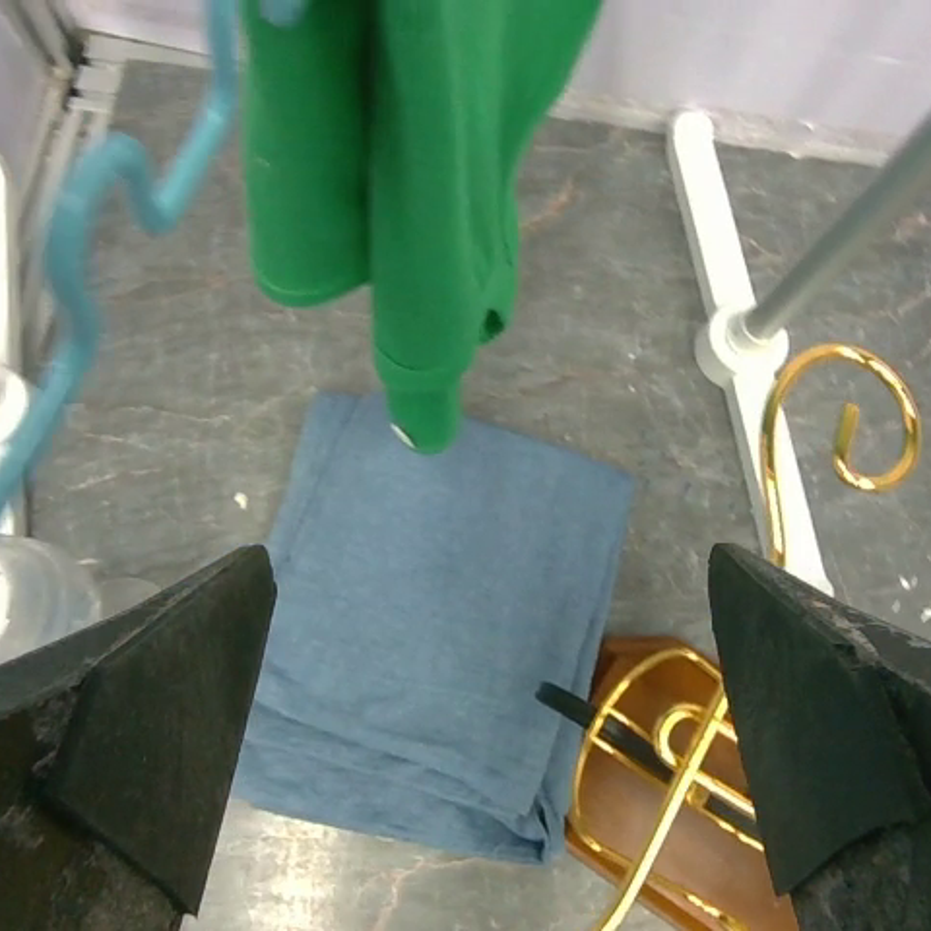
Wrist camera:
How far forward must the end effector still travel before its fingertips draw even with the blue cloth seen at column 445, row 580, in cm? Use a full sentence.
Answer:
The approach depth from the fingertips to the blue cloth seen at column 445, row 580 is about 15.6cm.
Does the end effector need a leftward or rightward shift to align with the blue cloth seen at column 445, row 580? Use a full sentence.
Answer:
In the photo, the blue cloth seen at column 445, row 580 is found to the left of the gripper.
